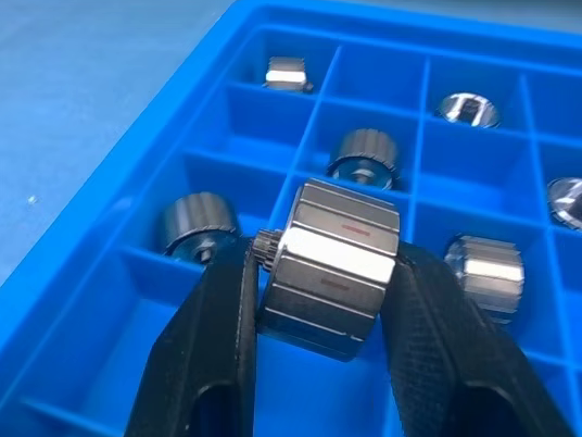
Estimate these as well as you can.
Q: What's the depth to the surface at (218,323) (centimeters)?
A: 6.6 cm
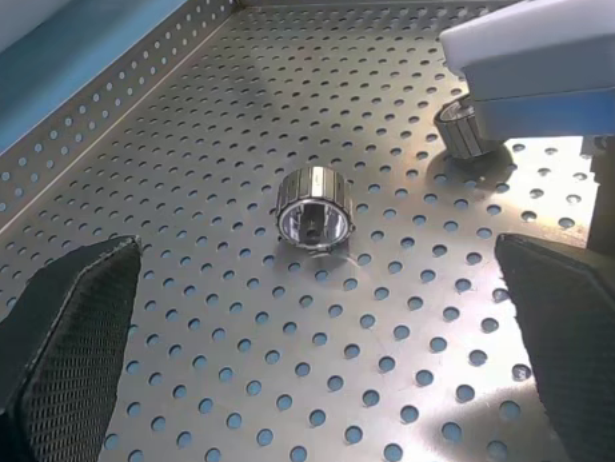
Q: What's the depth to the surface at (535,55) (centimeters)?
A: 9.6 cm
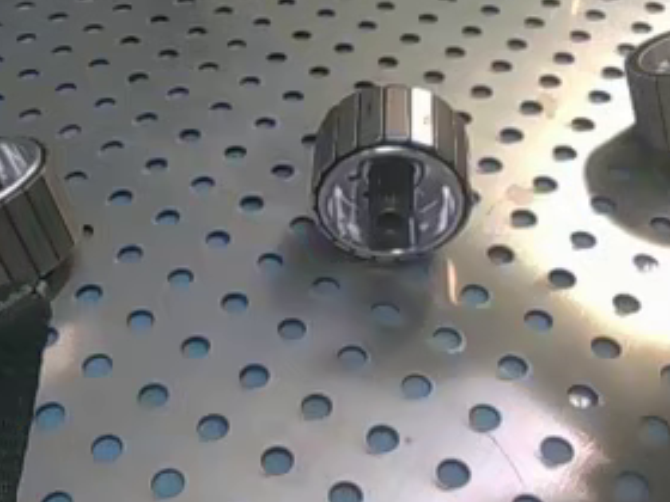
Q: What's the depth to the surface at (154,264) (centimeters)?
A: 22.4 cm
